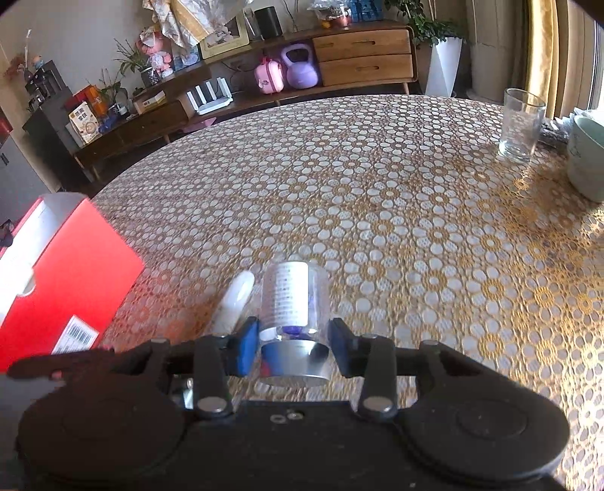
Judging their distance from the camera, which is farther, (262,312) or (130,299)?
(130,299)

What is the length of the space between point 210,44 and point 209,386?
6.439ft

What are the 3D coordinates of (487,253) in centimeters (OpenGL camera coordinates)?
(15.6, 0.4, -19.3)

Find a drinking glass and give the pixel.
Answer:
(521, 125)

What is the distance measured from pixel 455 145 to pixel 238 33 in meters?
1.692

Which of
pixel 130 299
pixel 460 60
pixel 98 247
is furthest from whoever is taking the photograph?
pixel 460 60

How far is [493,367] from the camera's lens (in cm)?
14.2

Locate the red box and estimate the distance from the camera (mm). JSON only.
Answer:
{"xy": [63, 272], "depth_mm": 194}

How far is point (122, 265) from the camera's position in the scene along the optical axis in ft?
0.839

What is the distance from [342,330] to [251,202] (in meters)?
0.219

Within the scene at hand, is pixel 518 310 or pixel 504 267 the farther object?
pixel 504 267

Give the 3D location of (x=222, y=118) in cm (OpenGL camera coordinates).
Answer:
(-52.2, 98.3, -176.6)

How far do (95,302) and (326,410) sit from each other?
10.75 inches

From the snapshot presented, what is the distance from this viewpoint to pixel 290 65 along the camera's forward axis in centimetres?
126.7

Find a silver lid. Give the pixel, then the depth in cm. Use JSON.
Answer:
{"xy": [294, 360], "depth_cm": 12.1}

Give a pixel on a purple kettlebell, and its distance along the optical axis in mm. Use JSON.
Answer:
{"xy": [301, 68], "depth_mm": 1253}

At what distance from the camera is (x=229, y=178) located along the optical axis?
1.141 ft

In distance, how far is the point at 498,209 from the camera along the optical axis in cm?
21.4

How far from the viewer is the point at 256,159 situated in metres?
0.358

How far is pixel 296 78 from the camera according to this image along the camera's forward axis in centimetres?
130.0

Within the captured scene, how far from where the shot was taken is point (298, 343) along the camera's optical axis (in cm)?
12.4
